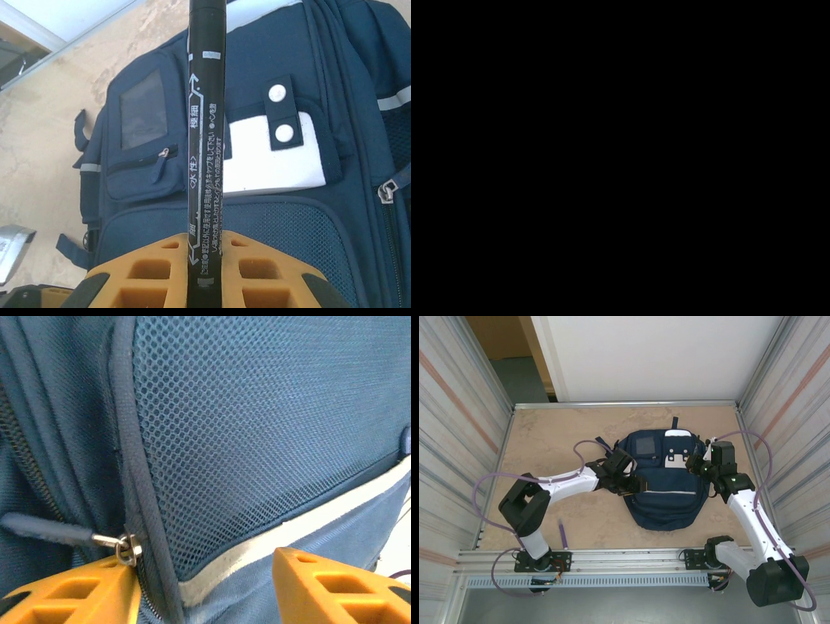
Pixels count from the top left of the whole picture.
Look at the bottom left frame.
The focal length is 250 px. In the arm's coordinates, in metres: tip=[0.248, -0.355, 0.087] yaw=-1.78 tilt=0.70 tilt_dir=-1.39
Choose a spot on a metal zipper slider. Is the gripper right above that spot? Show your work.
Metal zipper slider: pixel (128, 548)
Where the gripper would land: (204, 559)
Offset right in the picture ≈ -0.029 m
Offset up in the picture ≈ 0.014 m
Picture right, in the arm's axes = (cos(yaw), sin(yaw)) = (cos(-1.78), sin(-1.78)) = (-0.208, -0.978)
Picture up, in the arm's axes = (-sin(yaw), cos(yaw)) = (0.978, -0.208)
Move = offset right × picture right + offset up × picture up = -0.029 × (-0.208, -0.978) + 0.014 × (0.978, -0.208) = (0.020, 0.025) m
New position = tip + move = (0.248, -0.355) + (0.020, 0.025) = (0.268, -0.330) m
Distance to move = √(0.020² + 0.025²) = 0.032 m
Lined up (within 0.02 m)? 0.032 ≥ 0.02, so no
